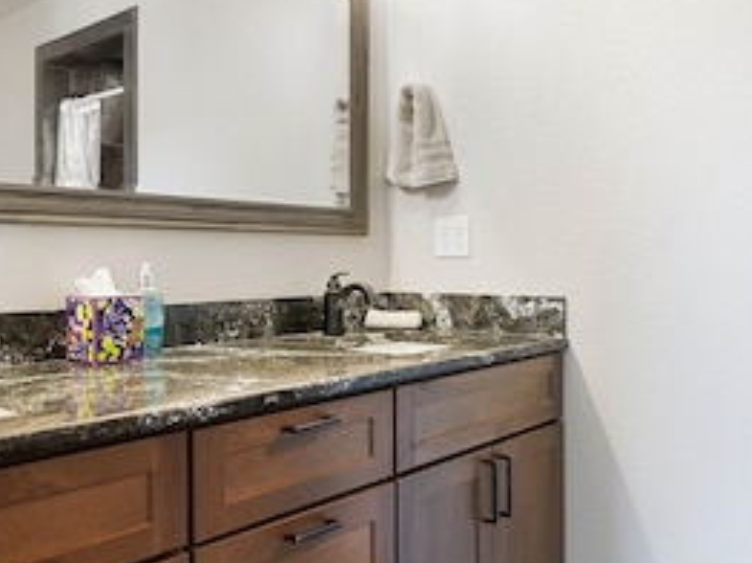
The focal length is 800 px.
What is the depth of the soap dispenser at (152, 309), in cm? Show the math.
Edges: (148, 261), (154, 356)
Physical size ≈ 20.4 cm
Size in pixels = √((154 − 148)² + (356 − 261)²) = 95 px
Distance from the camera = focal length × physical size ÷ size in pixels = 800 × 20.4 ÷ 95 = 171.8 cm
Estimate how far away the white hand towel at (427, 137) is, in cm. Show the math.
Edges: (426, 83), (415, 192)
Physical size ≈ 31.1 cm
Size in pixels = √((426 − 415)² + (192 − 83)²) = 110 px
Distance from the camera = focal length × physical size ÷ size in pixels = 800 × 31.1 ÷ 110 = 226.2 cm
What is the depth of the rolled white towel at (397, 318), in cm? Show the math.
Edges: (364, 318), (423, 320)
Physical size ≈ 16.7 cm
Size in pixels = √((423 − 364)² + (320 − 318)²) = 59 px
Distance from the camera = focal length × physical size ÷ size in pixels = 800 × 16.7 ÷ 59 = 226.4 cm
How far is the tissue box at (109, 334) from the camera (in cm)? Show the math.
Edges: (64, 330), (143, 330)
Physical size ≈ 15.9 cm
Size in pixels = 143 − 64 = 79 px
Distance from the camera = focal length × physical size ÷ size in pixels = 800 × 15.9 ÷ 79 = 161.0 cm
